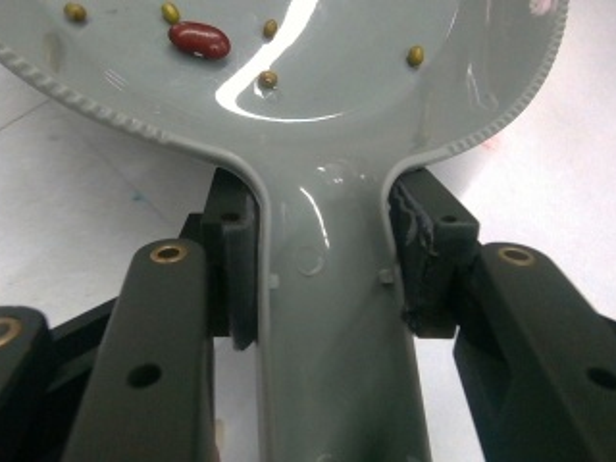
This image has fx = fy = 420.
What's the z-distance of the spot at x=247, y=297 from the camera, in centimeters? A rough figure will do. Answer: 8 centimeters
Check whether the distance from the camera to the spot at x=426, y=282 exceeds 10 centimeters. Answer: no
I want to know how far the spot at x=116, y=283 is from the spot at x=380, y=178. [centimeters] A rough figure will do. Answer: 8 centimeters
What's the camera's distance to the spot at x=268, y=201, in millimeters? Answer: 83 millimeters
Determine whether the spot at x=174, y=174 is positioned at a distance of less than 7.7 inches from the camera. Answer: yes
